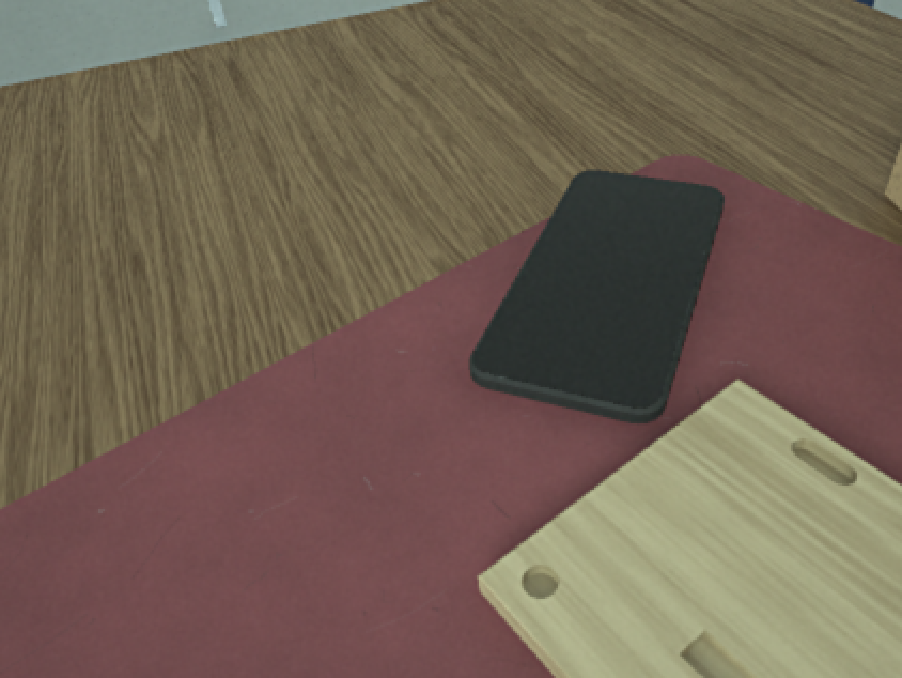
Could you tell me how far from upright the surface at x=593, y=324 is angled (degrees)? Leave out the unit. 90
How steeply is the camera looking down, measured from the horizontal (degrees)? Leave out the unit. 42
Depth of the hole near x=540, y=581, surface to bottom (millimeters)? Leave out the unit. 5
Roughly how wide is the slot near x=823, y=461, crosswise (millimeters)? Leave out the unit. 10
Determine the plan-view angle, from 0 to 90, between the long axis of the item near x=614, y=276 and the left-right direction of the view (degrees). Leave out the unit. 66
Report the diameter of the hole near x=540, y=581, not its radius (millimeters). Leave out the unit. 11
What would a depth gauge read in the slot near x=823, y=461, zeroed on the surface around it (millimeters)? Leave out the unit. 5
